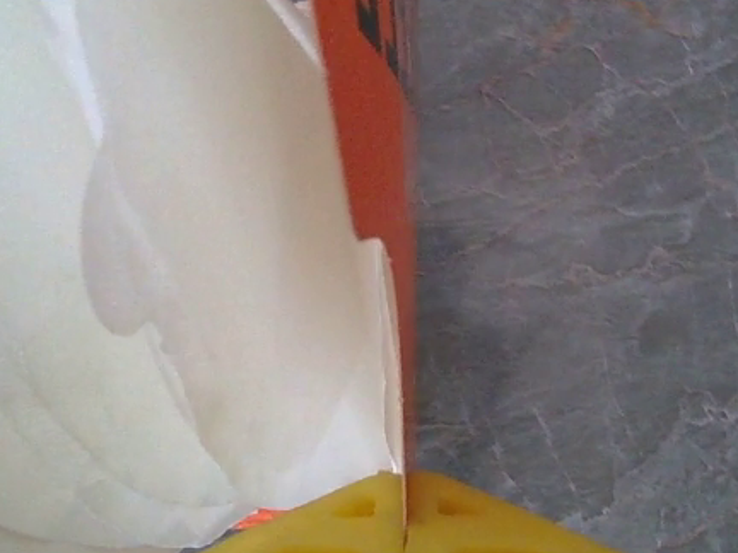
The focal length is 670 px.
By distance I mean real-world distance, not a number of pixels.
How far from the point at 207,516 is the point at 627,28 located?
18.1 cm

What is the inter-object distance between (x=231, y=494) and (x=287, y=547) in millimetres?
116

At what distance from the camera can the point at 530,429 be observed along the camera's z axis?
19.1 cm

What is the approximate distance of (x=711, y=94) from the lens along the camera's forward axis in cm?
18.6

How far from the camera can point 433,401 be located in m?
0.19

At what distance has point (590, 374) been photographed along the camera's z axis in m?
0.19

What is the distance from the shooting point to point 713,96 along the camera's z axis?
186mm

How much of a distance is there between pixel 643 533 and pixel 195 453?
0.13 m

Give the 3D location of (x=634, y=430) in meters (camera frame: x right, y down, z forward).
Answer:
(0.077, 0.045, 0.189)

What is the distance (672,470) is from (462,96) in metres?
0.12

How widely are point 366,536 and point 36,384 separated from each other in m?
0.15

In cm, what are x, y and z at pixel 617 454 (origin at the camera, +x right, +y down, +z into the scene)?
(7.2, 5.1, 19.0)

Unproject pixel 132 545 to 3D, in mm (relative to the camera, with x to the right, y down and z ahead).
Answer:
(-67, 76, 194)

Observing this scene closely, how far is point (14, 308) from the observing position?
0.19m

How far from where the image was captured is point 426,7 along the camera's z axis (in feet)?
0.63

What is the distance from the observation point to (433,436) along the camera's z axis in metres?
0.19

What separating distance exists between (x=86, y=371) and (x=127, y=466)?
1.12 inches

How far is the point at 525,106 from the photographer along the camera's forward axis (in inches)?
7.46
